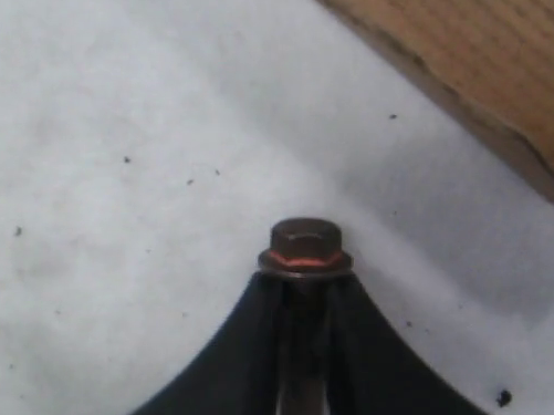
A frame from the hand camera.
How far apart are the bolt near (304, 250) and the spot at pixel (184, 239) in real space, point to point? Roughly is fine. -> Straight line: 3 centimetres.
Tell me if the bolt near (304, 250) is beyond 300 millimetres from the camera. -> no
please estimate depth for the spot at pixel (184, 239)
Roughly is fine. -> Around 13 centimetres.
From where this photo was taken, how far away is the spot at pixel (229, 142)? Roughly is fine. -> I'd say 13 centimetres.
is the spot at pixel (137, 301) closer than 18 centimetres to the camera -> yes
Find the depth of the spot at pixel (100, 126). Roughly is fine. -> Looks like 13 centimetres.
